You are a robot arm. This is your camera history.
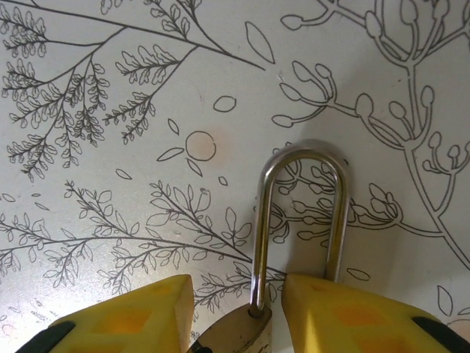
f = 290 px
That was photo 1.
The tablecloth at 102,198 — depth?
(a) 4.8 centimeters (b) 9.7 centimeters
b
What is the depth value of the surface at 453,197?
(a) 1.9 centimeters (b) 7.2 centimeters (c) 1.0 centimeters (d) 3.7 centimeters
b
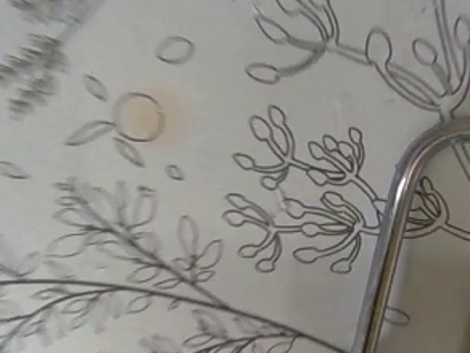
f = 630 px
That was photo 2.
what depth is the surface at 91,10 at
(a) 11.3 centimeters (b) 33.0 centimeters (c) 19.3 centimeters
a
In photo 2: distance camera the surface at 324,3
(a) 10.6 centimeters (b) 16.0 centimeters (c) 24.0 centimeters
a
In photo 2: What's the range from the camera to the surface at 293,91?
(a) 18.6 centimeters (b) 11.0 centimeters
b
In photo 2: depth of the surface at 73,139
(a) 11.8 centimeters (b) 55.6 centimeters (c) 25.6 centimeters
a
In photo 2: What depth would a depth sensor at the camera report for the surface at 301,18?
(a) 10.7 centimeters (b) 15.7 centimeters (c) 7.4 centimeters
a
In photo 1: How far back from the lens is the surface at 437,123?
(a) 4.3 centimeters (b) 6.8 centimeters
b
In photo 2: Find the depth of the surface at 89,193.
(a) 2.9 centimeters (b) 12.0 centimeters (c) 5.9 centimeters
b
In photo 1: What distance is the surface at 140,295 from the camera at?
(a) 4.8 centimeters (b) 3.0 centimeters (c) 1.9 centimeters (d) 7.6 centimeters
d
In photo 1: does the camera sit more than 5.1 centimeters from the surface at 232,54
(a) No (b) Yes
b
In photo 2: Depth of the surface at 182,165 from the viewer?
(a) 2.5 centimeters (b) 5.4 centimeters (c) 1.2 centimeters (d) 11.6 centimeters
d
